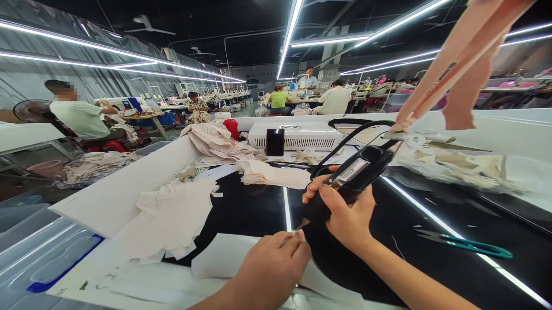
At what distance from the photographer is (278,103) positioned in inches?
110.36

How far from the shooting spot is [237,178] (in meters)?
0.473

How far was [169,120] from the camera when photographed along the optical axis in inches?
91.15

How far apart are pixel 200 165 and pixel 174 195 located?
0.202 metres

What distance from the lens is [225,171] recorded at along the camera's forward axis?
0.464 m

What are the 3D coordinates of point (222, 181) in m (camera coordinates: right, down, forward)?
(-0.191, 0.125, 0.455)

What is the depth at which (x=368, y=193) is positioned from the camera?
208 mm

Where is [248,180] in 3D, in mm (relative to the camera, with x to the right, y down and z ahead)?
(-82, 98, 386)

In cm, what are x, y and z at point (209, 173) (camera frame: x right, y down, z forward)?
(-23.6, 8.8, 44.9)

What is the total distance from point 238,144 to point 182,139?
233 millimetres

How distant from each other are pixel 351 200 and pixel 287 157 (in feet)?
1.321

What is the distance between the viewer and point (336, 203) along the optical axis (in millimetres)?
176

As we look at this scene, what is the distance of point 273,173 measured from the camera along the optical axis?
1.357 feet

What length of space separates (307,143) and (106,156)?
1748 mm

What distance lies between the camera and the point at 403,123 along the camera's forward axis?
0.145 m

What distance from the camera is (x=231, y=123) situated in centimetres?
66.2
